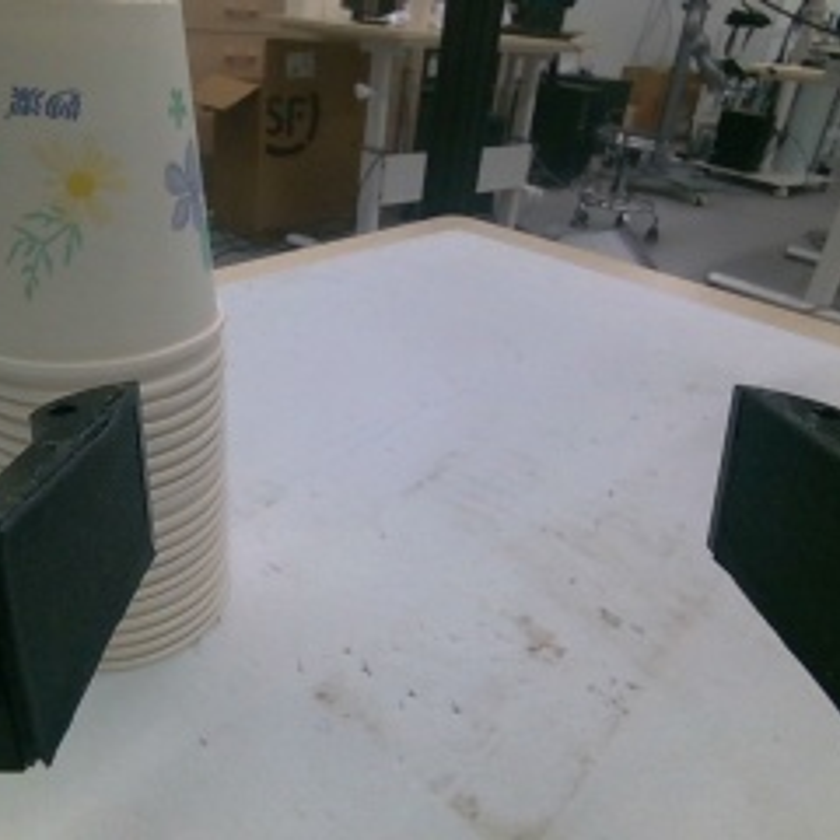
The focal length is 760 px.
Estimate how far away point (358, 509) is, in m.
0.314
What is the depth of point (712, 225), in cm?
357.1
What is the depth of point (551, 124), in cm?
404.5
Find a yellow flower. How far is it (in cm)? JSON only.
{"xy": [82, 166], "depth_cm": 16.6}
